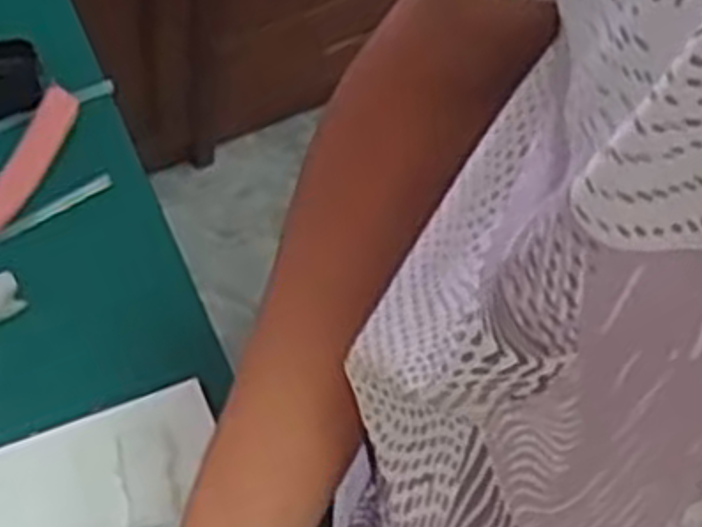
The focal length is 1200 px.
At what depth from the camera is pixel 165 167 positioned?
166.1 centimetres

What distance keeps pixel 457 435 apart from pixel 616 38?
17.2cm

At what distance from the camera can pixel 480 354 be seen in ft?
1.144

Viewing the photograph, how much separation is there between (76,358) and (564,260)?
0.523 meters

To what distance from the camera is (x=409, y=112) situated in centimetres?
46.9

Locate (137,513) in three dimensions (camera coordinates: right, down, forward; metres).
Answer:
(-0.124, 0.145, 0.678)

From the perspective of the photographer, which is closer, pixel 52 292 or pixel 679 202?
pixel 679 202

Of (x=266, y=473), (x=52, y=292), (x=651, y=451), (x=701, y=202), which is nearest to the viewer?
(x=701, y=202)

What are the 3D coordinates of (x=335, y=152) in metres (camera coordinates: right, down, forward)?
(-0.007, -0.042, 0.475)

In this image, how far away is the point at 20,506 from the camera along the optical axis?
0.669 metres

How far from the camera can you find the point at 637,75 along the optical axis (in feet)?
0.908

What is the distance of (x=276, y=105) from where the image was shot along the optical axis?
169.1 cm

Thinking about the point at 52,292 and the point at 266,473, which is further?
the point at 52,292

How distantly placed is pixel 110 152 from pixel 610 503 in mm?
531

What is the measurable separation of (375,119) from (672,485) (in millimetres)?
200

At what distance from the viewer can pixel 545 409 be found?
370mm

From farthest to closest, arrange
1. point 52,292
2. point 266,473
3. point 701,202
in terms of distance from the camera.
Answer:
1. point 52,292
2. point 266,473
3. point 701,202

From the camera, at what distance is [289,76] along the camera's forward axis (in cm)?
163.1

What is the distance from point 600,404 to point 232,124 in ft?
4.409

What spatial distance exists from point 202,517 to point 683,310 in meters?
0.224

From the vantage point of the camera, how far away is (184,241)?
1664 millimetres

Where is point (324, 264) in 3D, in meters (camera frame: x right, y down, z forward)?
(-0.011, 0.001, 0.475)

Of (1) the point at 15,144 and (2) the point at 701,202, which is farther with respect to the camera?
(1) the point at 15,144
